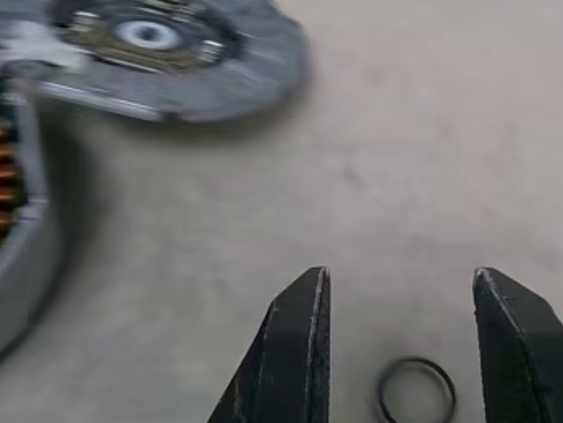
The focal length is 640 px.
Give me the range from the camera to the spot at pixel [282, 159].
Approximately 173 mm.
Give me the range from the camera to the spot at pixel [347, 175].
Approximately 172 mm.
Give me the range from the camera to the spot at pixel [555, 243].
Approximately 160 mm.
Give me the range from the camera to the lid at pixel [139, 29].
Approximately 178 mm.
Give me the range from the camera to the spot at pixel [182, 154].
Approximately 171 mm.
